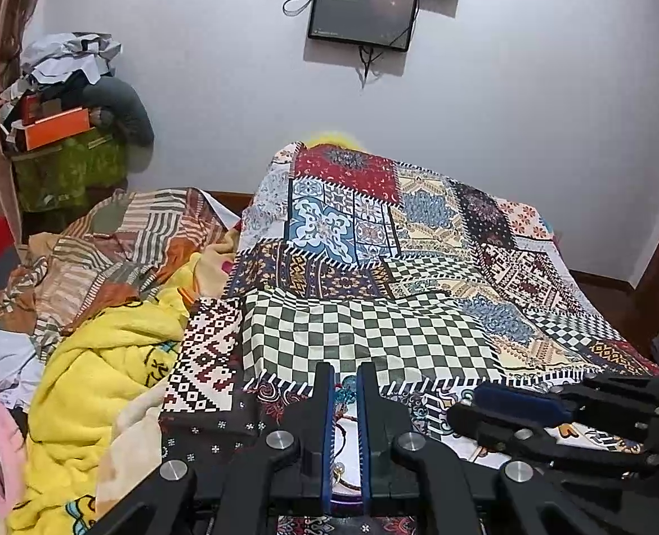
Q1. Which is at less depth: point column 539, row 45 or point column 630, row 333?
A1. point column 539, row 45

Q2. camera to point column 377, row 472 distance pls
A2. 7 cm

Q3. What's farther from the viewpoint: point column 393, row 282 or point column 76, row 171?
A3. point column 76, row 171

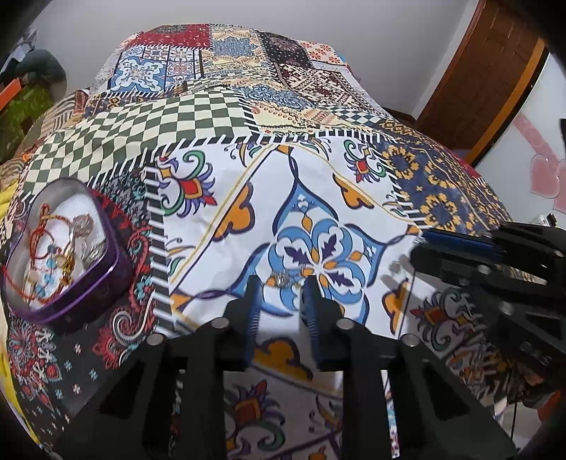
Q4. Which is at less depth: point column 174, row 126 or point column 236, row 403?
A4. point column 236, row 403

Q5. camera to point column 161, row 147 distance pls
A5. 13 cm

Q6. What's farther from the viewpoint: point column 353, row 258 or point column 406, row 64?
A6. point column 406, row 64

